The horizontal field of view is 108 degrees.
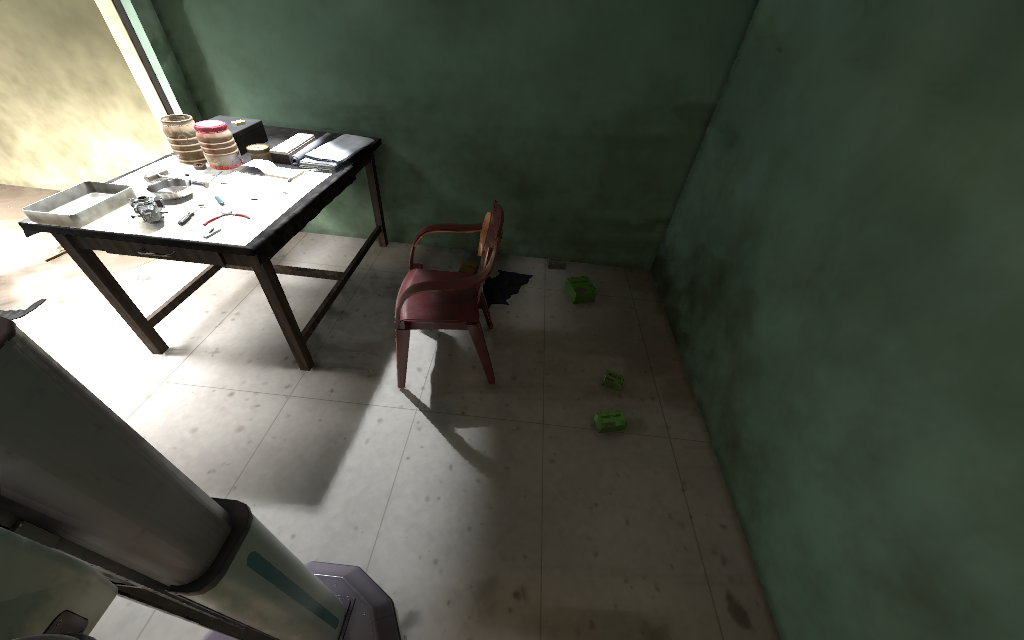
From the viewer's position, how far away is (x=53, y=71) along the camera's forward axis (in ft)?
7.842

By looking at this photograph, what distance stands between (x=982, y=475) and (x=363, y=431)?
185.9 centimetres

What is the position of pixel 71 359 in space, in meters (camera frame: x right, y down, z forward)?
(-2.134, 0.191, 1.800)

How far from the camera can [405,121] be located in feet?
7.321

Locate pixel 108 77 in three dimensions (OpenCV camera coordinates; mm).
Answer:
(-2595, -1560, 2390)

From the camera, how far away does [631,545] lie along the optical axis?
139.6 cm

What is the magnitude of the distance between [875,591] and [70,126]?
4830mm

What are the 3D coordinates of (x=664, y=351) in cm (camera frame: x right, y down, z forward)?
(89.2, 18.4, 217.5)

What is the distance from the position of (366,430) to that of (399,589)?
25.22 inches

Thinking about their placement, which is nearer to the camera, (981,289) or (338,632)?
(981,289)

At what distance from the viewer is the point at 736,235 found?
1.731m

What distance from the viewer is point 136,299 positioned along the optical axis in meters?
2.135

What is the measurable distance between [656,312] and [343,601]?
7.098 ft

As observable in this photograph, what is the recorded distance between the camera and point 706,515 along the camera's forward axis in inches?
59.07

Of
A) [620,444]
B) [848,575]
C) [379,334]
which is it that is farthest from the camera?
[379,334]

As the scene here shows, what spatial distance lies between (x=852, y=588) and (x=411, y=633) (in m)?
1.271

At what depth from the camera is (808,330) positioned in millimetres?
1252

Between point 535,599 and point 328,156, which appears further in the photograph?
point 328,156

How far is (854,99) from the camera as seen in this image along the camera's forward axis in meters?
1.171

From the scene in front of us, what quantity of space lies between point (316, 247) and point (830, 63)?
9.458ft

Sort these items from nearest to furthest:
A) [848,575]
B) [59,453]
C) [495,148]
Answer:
1. [59,453]
2. [848,575]
3. [495,148]

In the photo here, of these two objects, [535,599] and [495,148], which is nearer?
[535,599]

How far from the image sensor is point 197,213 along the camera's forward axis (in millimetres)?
1471
